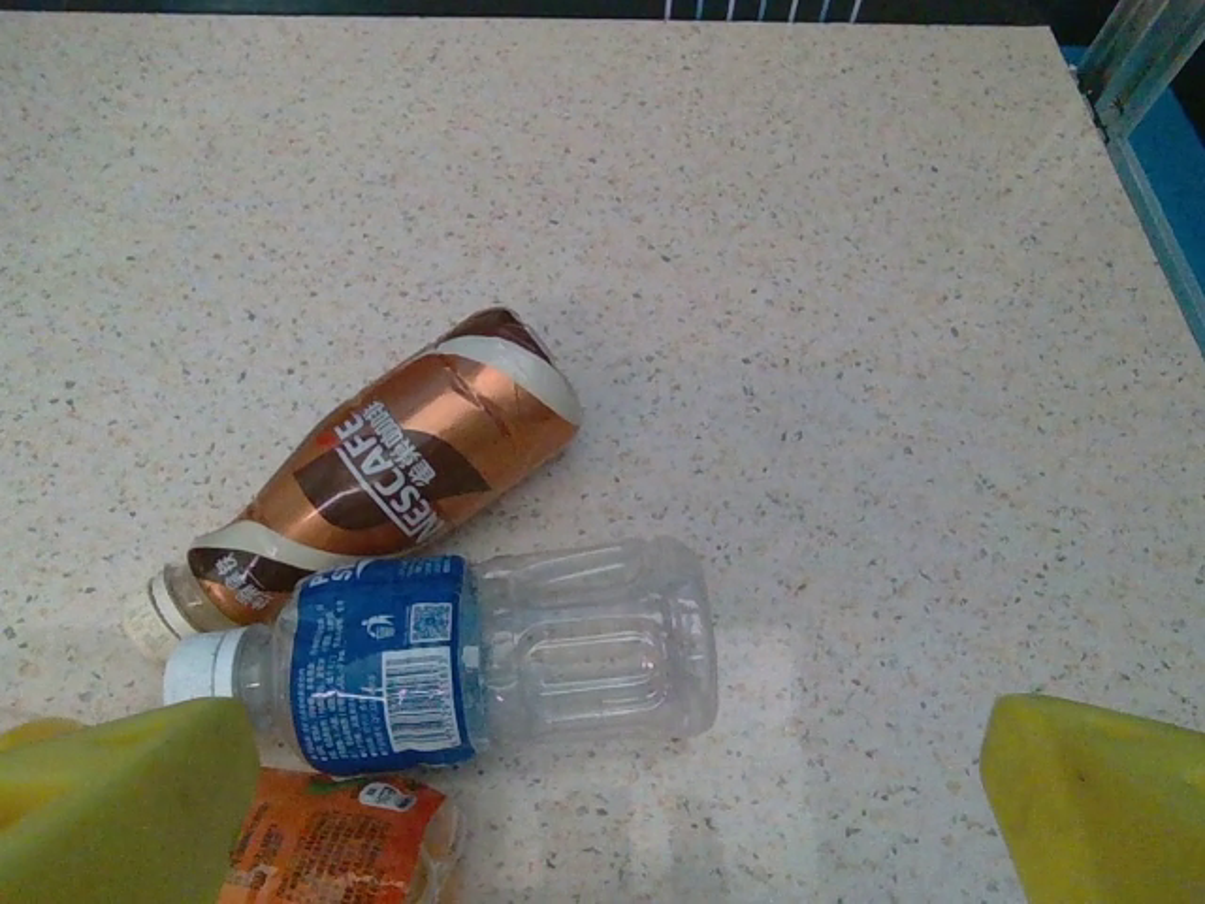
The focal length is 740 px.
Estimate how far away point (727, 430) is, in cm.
30.7
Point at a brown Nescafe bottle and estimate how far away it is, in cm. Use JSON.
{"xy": [411, 456], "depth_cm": 23.6}
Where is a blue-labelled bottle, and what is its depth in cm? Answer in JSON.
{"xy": [400, 663], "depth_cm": 20.0}
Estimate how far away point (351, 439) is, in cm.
23.7
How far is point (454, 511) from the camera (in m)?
0.253
